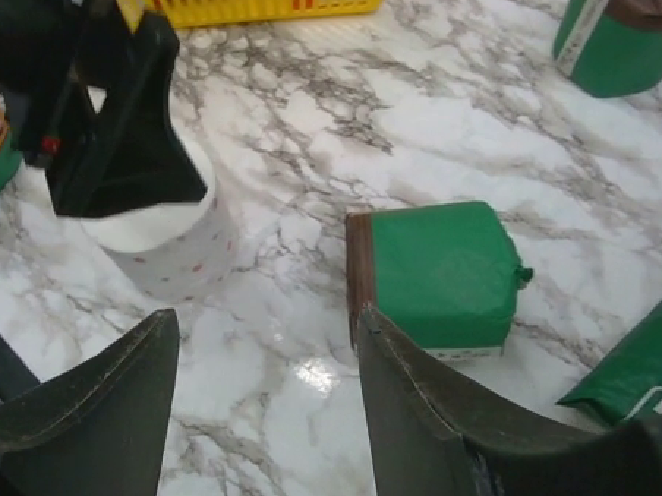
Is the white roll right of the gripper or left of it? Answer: left
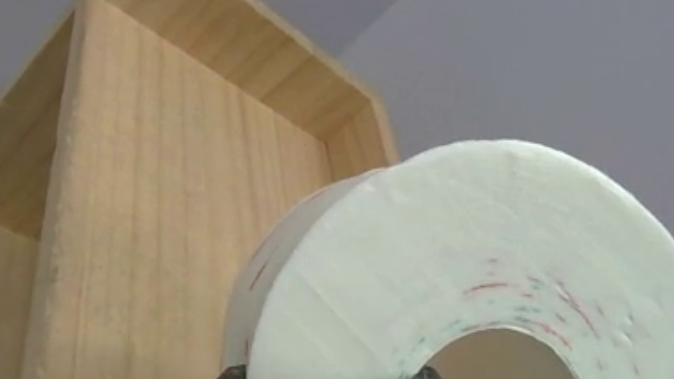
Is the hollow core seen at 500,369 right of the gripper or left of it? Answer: right
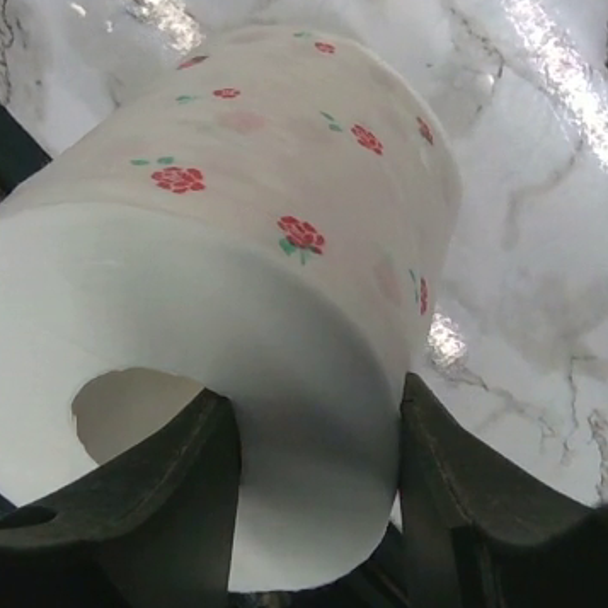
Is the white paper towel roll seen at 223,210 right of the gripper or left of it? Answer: left
